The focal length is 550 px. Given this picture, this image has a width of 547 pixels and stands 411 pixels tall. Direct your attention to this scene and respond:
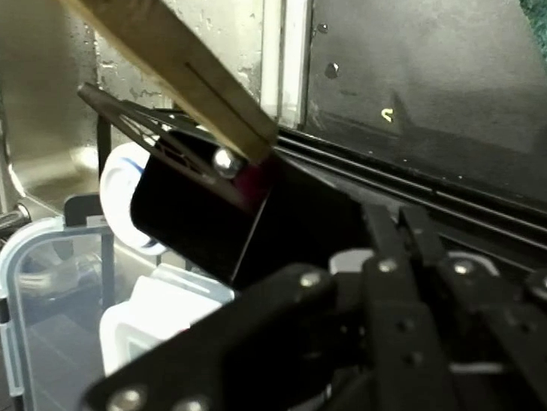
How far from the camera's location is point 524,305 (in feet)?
0.340

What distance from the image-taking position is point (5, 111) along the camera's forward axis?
0.780 m

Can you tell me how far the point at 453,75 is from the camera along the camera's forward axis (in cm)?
32.8

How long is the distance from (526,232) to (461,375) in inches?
7.70

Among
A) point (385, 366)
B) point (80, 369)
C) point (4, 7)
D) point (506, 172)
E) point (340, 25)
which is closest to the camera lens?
point (385, 366)

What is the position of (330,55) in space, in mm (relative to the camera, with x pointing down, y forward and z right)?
(-106, 386, 41)

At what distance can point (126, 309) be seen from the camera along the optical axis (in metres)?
0.310

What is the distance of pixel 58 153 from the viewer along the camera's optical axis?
2.715ft

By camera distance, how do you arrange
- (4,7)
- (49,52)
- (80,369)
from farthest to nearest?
(49,52) → (4,7) → (80,369)

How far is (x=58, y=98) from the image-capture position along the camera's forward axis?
2.702ft

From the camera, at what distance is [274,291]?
0.116 metres

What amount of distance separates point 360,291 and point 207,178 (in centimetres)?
16.6

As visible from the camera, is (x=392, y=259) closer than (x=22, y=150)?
Yes

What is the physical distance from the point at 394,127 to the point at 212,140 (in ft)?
0.483

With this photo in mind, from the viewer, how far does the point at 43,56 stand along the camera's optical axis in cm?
79.0

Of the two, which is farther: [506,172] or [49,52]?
[49,52]

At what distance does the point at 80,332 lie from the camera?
436mm

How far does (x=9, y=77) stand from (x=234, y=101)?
0.719m

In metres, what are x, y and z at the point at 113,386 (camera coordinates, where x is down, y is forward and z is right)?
(0.029, 0.090, -0.025)

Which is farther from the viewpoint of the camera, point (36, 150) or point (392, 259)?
point (36, 150)

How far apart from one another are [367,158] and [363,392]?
9.85 inches

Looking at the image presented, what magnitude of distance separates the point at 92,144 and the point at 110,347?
0.575m

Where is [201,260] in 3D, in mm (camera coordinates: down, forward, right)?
(25, 256, -33)
